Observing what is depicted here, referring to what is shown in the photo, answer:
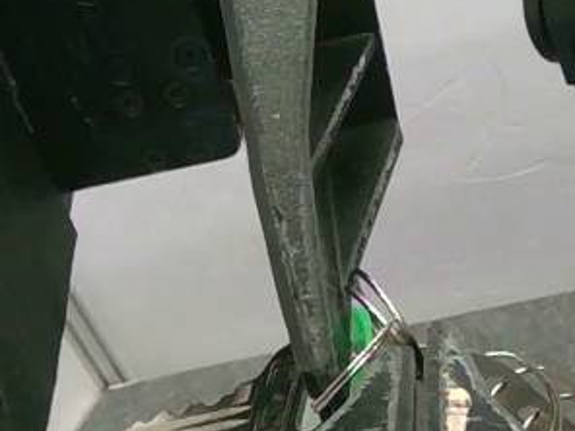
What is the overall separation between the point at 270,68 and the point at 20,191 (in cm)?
5.7

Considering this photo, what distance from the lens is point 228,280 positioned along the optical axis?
1052mm

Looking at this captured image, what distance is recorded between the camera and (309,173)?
0.133 m

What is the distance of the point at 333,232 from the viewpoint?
15.3 cm

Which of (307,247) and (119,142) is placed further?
(119,142)

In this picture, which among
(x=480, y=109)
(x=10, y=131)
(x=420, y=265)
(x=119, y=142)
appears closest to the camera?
(x=10, y=131)

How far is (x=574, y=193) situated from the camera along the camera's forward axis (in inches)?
34.21

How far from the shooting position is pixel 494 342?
0.861 m

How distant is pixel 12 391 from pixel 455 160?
2.598ft

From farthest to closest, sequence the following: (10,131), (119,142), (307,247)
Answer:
(119,142)
(10,131)
(307,247)

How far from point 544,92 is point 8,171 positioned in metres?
0.745

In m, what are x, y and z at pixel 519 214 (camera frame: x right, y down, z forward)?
(0.257, -0.001, 0.899)

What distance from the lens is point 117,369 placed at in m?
1.156

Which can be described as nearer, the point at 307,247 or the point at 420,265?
the point at 307,247

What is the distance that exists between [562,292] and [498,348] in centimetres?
10.6

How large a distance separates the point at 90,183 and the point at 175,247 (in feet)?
2.838

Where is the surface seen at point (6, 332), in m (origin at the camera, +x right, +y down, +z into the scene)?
(-0.043, 0.019, 0.140)

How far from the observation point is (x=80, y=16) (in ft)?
0.564

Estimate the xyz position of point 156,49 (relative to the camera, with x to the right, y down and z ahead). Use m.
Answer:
(-0.025, -0.033, 0.177)

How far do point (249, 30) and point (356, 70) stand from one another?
0.121 ft

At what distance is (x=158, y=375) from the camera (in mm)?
1153

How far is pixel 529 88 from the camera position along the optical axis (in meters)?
0.831

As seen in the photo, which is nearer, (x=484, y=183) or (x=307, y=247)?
(x=307, y=247)
